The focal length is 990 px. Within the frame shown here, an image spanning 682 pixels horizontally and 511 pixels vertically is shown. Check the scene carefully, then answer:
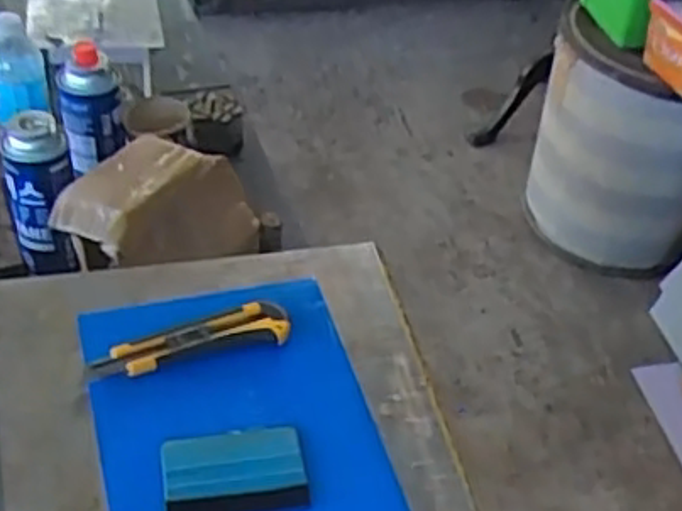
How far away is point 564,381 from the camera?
1705mm

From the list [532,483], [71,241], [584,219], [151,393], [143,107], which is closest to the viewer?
[151,393]

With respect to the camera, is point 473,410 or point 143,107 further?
point 473,410

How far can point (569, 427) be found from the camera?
1.654m

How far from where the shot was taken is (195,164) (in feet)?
3.427

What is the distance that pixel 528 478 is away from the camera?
1599 millimetres

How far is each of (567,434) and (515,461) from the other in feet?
0.337

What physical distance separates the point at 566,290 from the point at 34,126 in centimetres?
124.0

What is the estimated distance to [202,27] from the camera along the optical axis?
7.472 feet

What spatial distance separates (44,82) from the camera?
111.7 cm

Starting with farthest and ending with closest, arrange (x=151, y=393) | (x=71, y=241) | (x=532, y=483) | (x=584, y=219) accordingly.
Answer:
1. (x=584, y=219)
2. (x=532, y=483)
3. (x=71, y=241)
4. (x=151, y=393)

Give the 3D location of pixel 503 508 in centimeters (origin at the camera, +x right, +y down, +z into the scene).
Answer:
(25.8, 40.3, 153.7)

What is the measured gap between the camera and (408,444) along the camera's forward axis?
2.391ft

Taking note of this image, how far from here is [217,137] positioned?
122.4cm

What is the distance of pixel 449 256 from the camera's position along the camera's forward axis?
6.580 feet

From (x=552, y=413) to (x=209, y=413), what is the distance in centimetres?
111.3

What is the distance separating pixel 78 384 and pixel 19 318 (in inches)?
3.17

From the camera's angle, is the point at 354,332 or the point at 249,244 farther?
the point at 249,244

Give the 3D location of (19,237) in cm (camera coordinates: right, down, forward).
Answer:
(-33.2, -1.7, 104.4)

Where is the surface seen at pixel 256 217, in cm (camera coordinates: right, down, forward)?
(-9.1, -4.1, 108.2)

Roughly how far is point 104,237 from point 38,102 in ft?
0.743

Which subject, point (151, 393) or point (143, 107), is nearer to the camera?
point (151, 393)

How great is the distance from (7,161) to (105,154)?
5.86 inches
